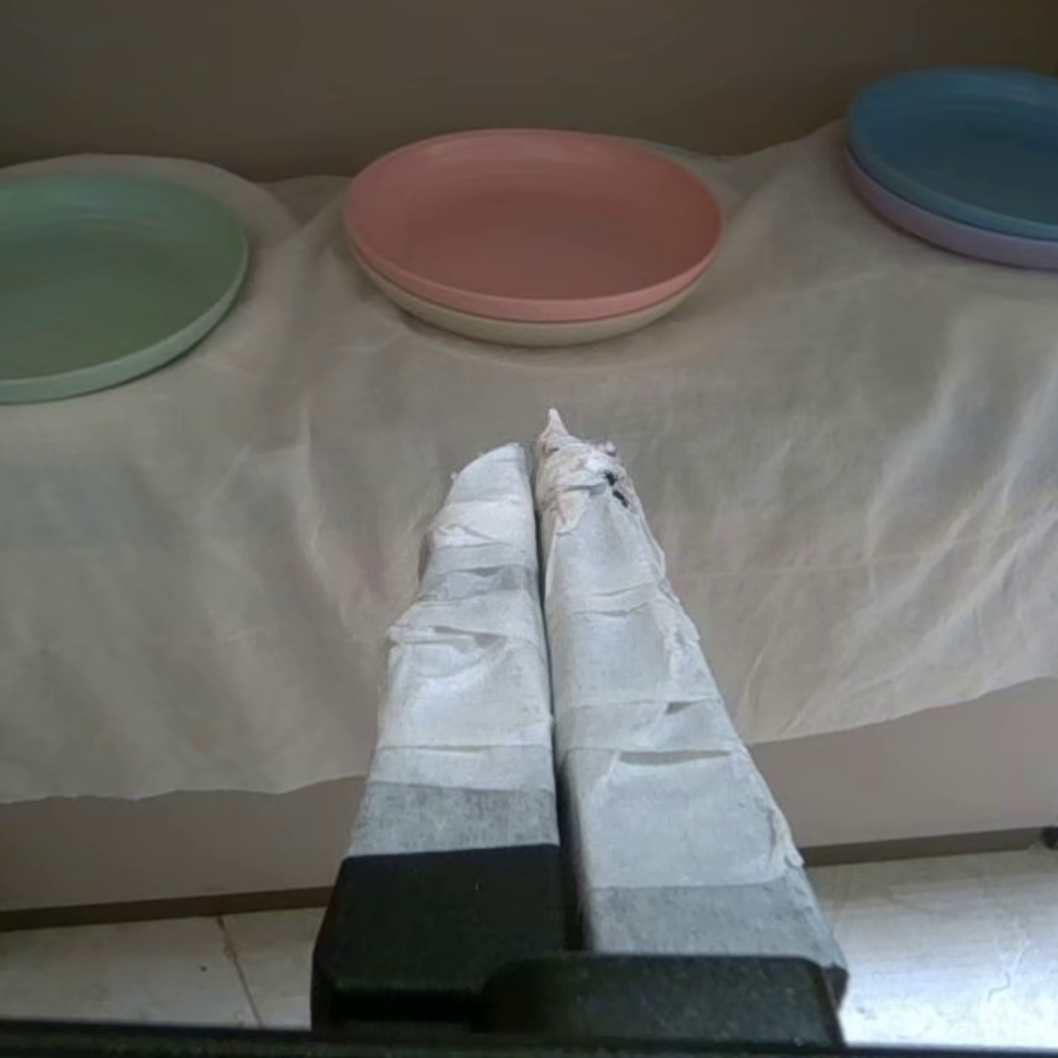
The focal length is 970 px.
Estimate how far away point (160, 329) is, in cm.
45.3
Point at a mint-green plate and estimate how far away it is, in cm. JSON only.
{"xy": [24, 293], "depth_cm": 48.0}
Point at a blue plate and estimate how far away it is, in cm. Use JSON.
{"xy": [1013, 151], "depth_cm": 56.2}
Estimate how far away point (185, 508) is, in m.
0.431
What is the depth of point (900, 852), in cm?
73.0
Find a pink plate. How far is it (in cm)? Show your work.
Position in the image: (532, 226)
Edges: (346, 225), (720, 225)
Size in pixels = 720 - 346 = 374 px
Actual size ≈ 18.5 cm
Depth = focal length * actual size / size in pixels = 970 * 18.5 / 374 = 48.0 cm
